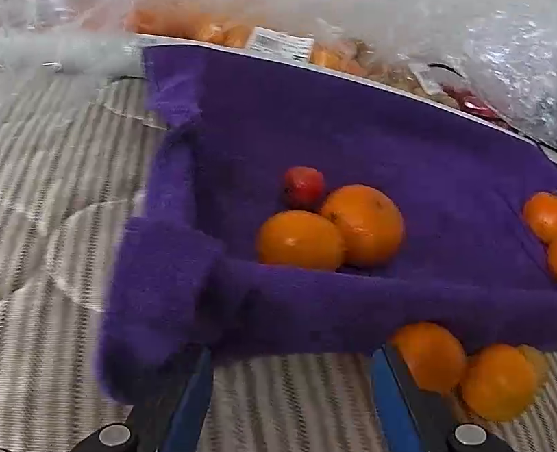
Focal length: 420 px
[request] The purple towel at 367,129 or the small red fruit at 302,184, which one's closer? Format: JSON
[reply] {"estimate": "small red fruit"}
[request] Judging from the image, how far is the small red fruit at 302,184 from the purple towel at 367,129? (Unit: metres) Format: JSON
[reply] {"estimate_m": 0.128}
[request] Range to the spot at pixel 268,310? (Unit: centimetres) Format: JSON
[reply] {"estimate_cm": 14.1}
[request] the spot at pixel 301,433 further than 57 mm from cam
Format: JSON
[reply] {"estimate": true}
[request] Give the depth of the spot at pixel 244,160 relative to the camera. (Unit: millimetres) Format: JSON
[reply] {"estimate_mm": 241}
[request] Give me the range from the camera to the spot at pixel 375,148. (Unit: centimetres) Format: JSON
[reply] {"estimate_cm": 30.0}
